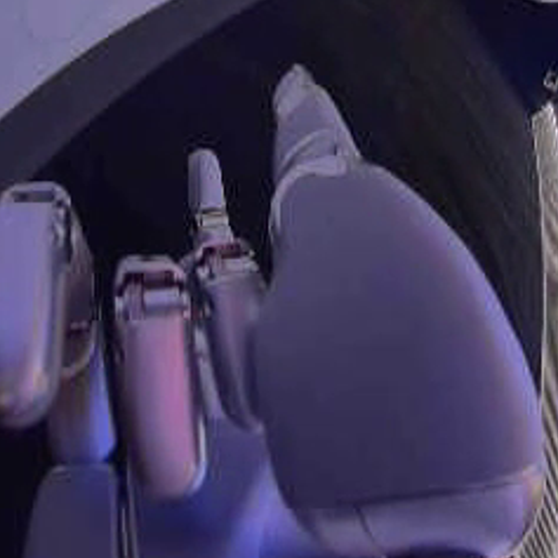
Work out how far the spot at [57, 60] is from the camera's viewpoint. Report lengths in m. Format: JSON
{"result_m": 0.163}
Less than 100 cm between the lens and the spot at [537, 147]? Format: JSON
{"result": false}
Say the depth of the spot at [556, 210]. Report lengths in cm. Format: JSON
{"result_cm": 161.0}
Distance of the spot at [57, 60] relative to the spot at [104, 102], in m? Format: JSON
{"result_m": 0.111}
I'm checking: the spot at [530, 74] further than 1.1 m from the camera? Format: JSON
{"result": true}
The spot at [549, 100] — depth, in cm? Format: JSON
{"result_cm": 208.9}
